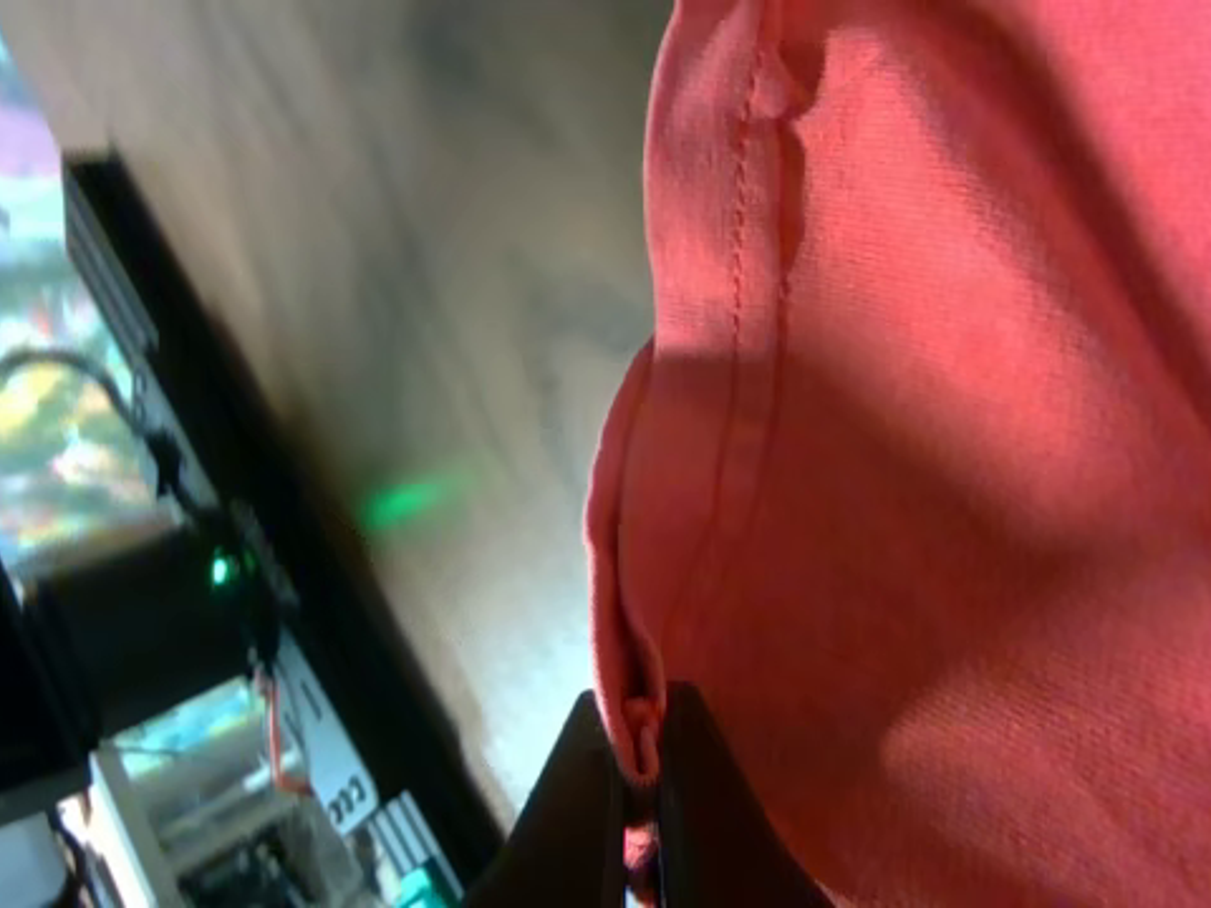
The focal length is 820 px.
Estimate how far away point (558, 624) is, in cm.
21.2
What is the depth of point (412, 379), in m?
0.23
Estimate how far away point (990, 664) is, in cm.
11.6
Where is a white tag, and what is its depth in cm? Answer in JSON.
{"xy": [344, 783], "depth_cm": 28.2}
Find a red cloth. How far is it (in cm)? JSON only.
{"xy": [1023, 505], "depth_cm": 10.9}
